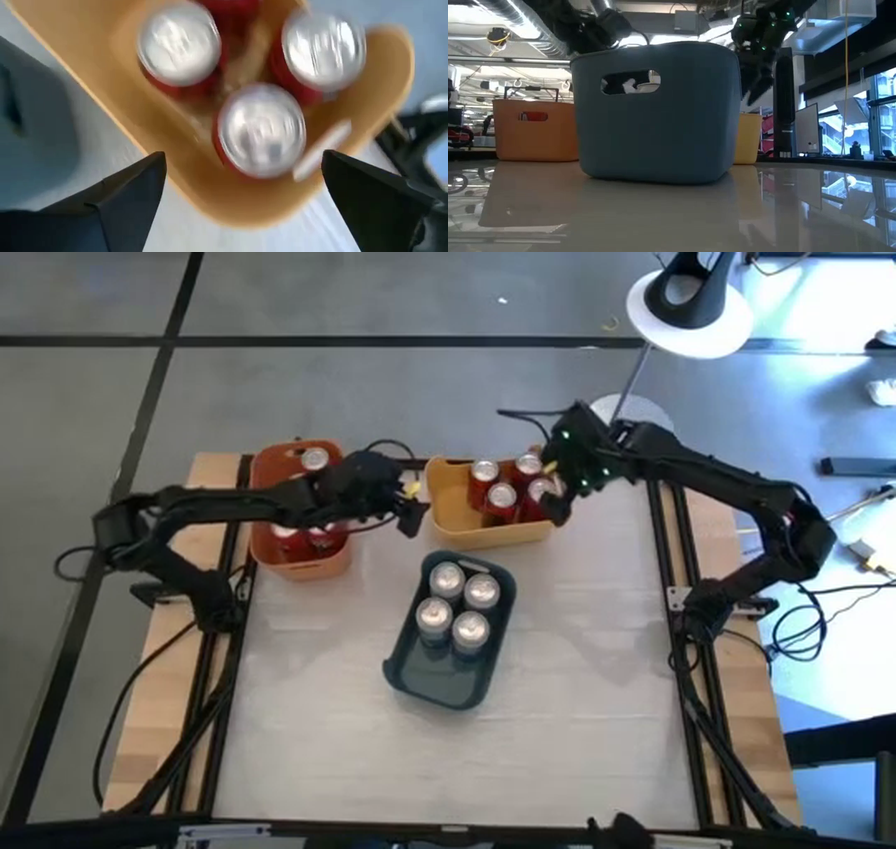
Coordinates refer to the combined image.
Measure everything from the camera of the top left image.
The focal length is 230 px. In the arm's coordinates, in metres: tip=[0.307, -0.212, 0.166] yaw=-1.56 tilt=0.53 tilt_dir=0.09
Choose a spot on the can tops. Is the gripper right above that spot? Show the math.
Can tops: at (258, 130)
Going straight down, the gripper lands at: (242, 163)
Offset right in the image ~ 0.011 m
Offset up in the image ~ 0.023 m
Image right, in the arm's axes = (cos(yaw), sin(yaw)) = (cos(-1.56), sin(-1.56)) = (0.011, -1.000)
Image up, in the arm's axes = (-sin(yaw), cos(yaw)) = (1.000, 0.011)
Move = offset right * image right + offset up * image up = 0.011 * (0.011, -1.000) + 0.023 * (1.000, 0.011) = (0.023, -0.011) m
Goal = tip + move = (0.307, -0.212) + (0.023, -0.011) = (0.330, -0.223) m
Distance to move = sqrt(0.023**2 + (-0.011)**2) = 0.025 m
Lined up (within 0.02 m)? 0.025 >= 0.02, so no
